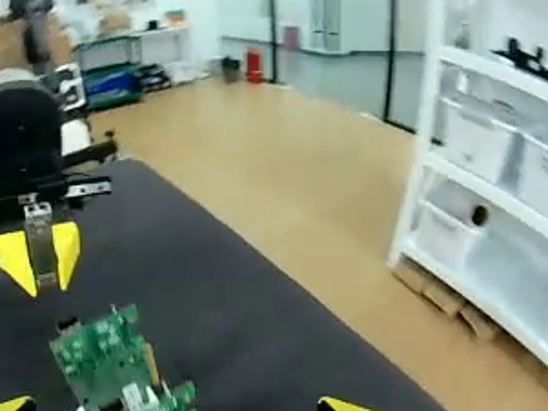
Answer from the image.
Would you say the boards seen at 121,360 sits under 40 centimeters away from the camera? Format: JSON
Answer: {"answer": true}
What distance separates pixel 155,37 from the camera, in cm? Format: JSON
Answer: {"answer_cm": 416.5}
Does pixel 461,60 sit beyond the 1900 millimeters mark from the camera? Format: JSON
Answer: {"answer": false}
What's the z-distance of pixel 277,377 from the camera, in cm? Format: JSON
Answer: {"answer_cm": 36.4}
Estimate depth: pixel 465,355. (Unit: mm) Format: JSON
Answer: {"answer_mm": 1305}
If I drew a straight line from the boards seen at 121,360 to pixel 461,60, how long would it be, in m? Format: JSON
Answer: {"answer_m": 1.396}
